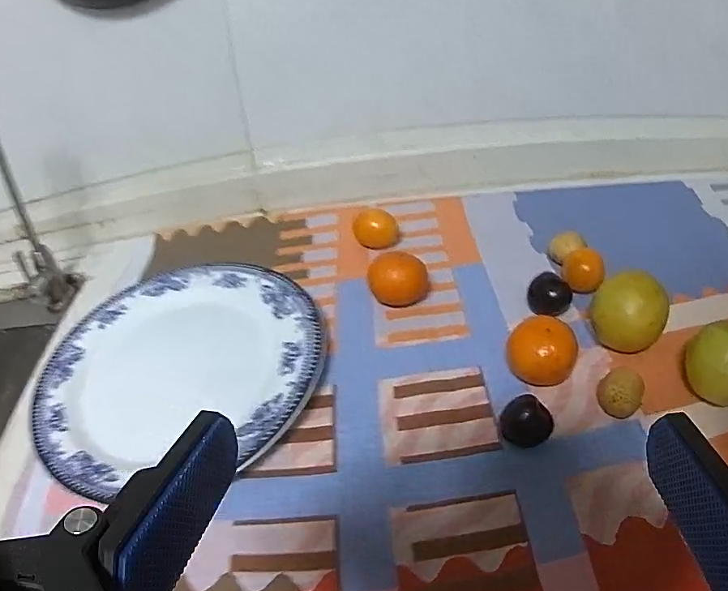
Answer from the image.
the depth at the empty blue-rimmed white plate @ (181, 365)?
32.3 centimeters.
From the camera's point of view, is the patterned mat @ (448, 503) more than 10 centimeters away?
Yes.
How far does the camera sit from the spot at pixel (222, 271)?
39.1 centimeters.
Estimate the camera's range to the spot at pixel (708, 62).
39.2 centimeters.
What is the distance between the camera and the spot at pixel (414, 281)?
33.0 centimeters.
